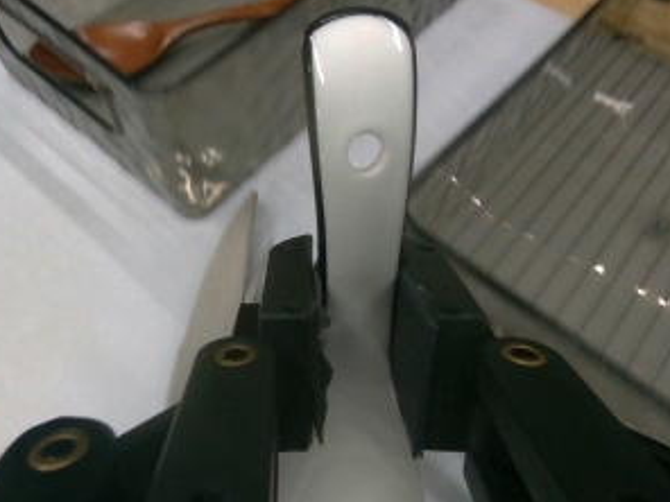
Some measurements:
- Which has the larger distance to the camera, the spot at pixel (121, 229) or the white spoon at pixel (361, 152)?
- The spot at pixel (121, 229), by depth.
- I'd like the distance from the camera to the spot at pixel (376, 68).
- 7.4 centimetres, roughly.
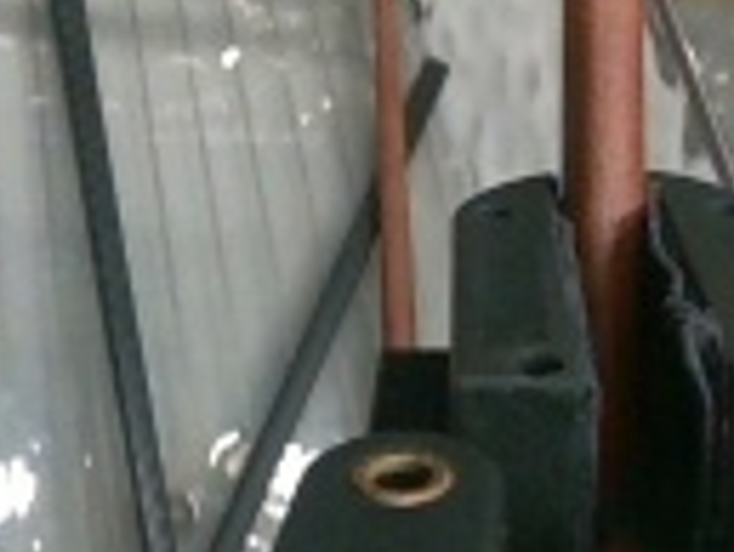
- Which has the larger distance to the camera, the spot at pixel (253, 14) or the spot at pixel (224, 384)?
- The spot at pixel (253, 14), by depth.
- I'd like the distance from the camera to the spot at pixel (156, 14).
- 26.4 centimetres, roughly.
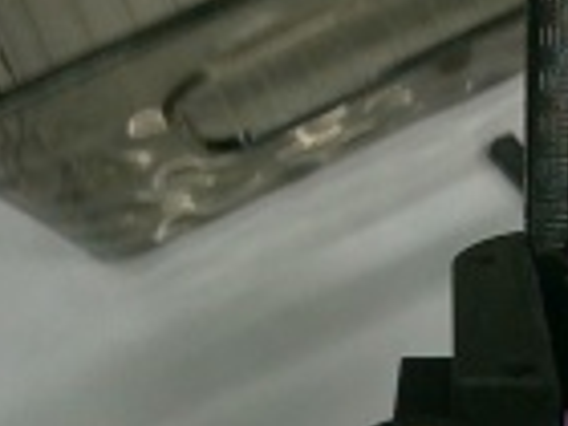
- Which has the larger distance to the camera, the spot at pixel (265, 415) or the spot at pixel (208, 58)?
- The spot at pixel (265, 415), by depth.
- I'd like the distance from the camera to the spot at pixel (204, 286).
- 19.6 centimetres, roughly.
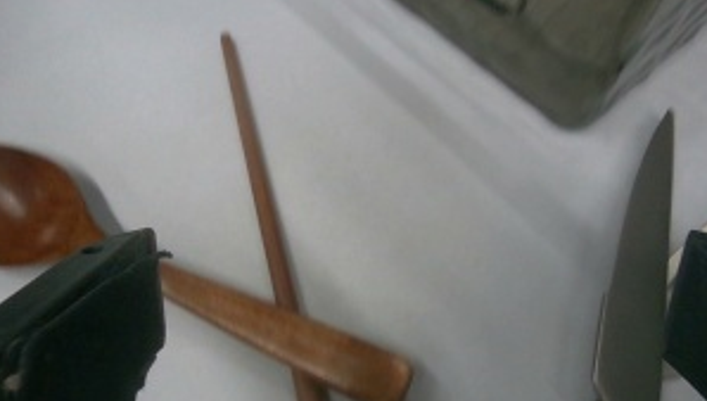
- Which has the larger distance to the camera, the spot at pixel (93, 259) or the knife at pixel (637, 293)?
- The knife at pixel (637, 293), by depth.
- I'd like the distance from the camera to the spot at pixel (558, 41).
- 15.5 centimetres, roughly.
